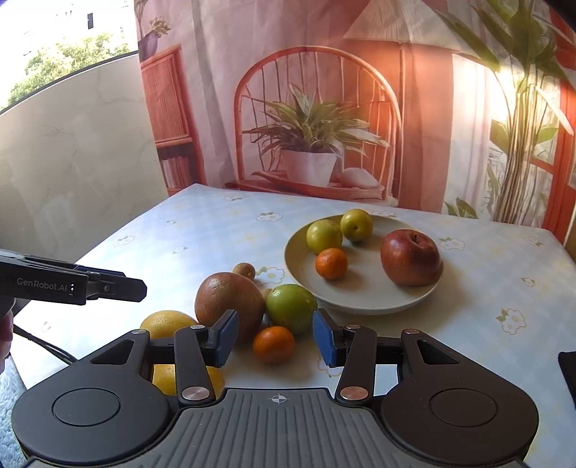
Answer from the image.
> To place a cup beside the red apple on the side away from the large brown fruit at (223,291), should it go right or left of the red apple in the image?
Right
> To avoid crossing, the arm entering from the image's left edge should take which object, the red apple or the orange at (274,343)?
The orange
